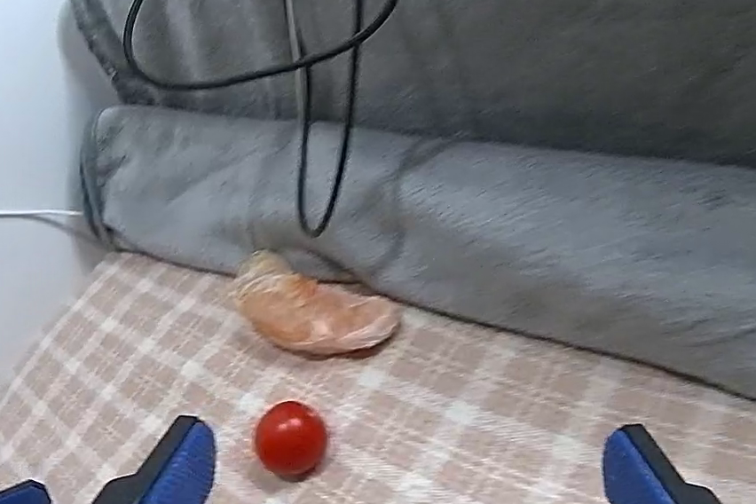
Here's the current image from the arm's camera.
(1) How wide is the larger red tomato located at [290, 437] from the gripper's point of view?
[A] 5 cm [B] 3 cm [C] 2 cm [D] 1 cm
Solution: B
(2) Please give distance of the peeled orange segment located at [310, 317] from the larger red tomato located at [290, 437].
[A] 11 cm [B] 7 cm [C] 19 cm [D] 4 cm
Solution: B
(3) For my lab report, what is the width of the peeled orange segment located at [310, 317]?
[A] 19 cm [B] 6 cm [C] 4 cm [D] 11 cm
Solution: C
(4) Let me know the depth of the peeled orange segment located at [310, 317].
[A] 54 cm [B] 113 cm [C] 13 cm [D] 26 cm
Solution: D
